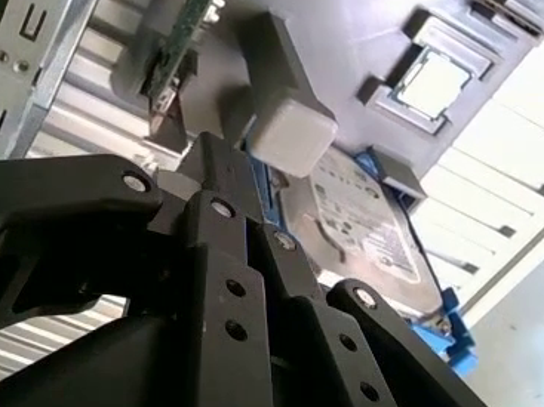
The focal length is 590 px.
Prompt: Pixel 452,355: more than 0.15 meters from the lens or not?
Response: yes

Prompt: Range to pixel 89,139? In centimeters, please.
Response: roughly 37.9 centimeters

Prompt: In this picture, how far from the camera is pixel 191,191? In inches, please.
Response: roughly 5.3 inches

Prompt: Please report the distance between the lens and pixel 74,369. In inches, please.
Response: roughly 2.7 inches

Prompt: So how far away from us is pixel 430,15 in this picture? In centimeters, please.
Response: roughly 34.5 centimeters

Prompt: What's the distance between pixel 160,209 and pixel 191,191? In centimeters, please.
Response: roughly 1.6 centimeters

